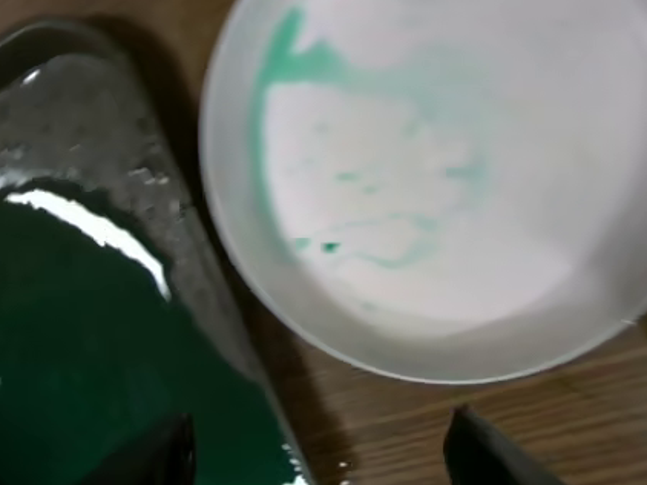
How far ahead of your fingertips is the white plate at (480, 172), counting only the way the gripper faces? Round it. 0.13 m in the pointing direction.
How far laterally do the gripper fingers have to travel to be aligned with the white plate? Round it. Just about 0.06 m right.
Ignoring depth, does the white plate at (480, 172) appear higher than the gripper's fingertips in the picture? Yes.
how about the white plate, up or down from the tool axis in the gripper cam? Move the hand up.
